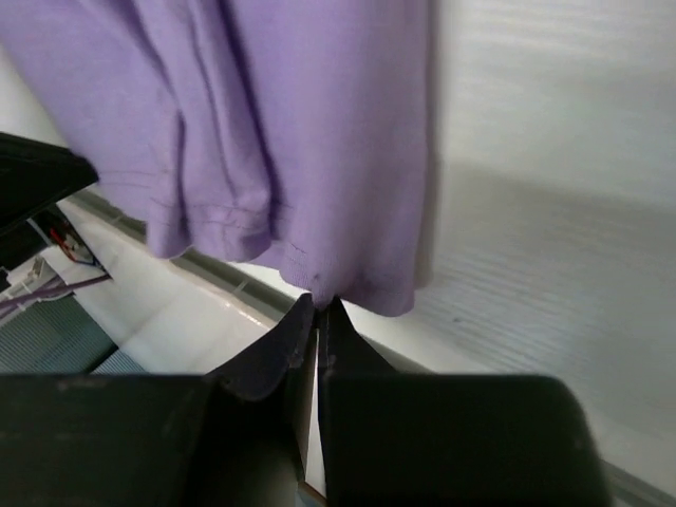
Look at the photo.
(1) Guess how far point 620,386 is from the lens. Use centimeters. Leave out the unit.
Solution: 11.8
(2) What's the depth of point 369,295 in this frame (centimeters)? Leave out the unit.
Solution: 14.7
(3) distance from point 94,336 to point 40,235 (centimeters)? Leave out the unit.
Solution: 321.5
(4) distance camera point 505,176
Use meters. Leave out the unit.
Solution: 0.098
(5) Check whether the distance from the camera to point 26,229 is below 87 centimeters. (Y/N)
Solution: Y.
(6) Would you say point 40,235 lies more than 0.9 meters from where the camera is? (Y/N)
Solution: N.
